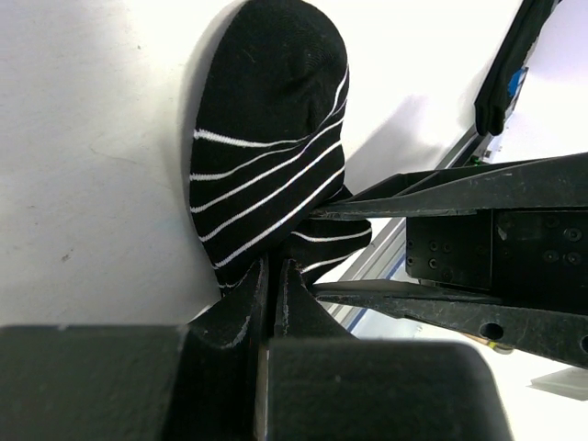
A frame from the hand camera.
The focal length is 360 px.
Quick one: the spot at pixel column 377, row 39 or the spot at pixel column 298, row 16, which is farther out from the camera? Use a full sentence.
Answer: Comparing the spot at pixel column 298, row 16 with the spot at pixel column 377, row 39, the object at greater depth is the spot at pixel column 377, row 39.
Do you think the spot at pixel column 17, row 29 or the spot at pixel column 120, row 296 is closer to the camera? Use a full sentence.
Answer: Of the spot at pixel column 17, row 29 and the spot at pixel column 120, row 296, the lower depth value goes to the spot at pixel column 17, row 29.
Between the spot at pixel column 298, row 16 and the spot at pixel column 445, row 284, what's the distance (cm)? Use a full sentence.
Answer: Measured in 3D, the distance from the spot at pixel column 298, row 16 to the spot at pixel column 445, row 284 is 15.3 centimetres.
